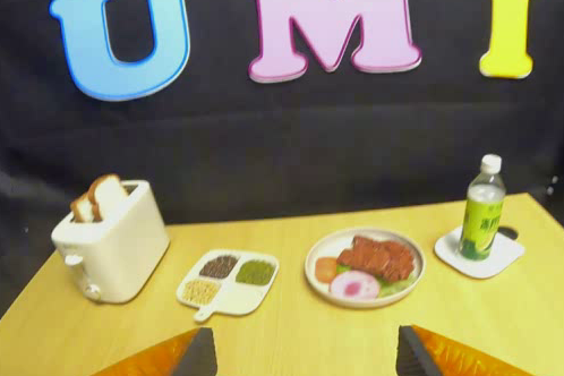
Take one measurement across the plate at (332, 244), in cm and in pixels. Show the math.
Real size ≈ 20.0 cm
Edges: (305, 268), (424, 268)
Size in pixels = 424 − 305 = 119 px
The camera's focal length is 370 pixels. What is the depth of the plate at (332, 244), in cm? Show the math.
Depth = focal length × real size ÷ size in pixels = 370 × 20.0 ÷ 119 = 62.2 cm
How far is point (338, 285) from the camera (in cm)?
56.8
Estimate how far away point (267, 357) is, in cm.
45.5
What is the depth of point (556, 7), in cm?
62.7
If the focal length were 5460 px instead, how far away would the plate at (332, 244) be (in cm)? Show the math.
Depth = focal length × real size ÷ size in pixels = 5460 × 20.0 ÷ 119 = 917.6 cm
